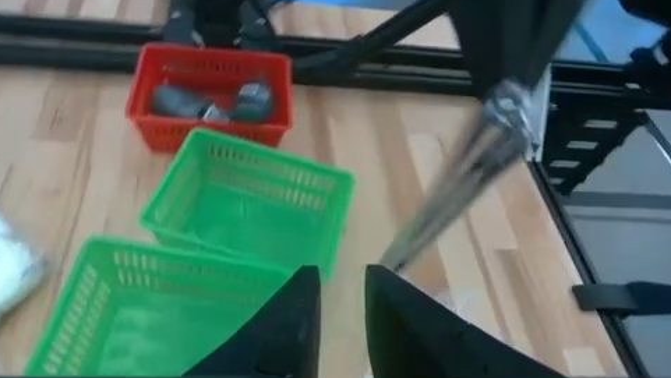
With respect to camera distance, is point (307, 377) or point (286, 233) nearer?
point (307, 377)

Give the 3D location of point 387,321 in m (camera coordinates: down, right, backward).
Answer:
(0.025, 0.010, -0.085)

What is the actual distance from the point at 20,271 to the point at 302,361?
0.353 m

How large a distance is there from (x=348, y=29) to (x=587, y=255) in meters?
0.419

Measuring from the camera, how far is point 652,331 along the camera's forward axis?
0.668m

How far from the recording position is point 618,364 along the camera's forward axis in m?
0.402

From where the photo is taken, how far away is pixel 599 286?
44.2cm

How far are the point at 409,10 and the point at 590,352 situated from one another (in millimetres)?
383

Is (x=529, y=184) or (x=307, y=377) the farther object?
(x=529, y=184)

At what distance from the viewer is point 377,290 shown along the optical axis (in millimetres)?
92

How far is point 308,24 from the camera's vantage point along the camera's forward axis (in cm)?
64.0

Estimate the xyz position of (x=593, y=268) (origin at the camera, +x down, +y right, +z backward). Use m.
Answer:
(0.080, 0.257, -0.463)

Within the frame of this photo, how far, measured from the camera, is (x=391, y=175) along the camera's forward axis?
492mm

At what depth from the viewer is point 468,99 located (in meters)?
0.604

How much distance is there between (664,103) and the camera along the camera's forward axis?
2.147 feet

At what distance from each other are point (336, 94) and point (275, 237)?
0.226 m

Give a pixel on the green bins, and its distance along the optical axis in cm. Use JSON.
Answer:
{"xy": [249, 202], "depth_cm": 43.1}

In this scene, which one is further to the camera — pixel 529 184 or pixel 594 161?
pixel 594 161
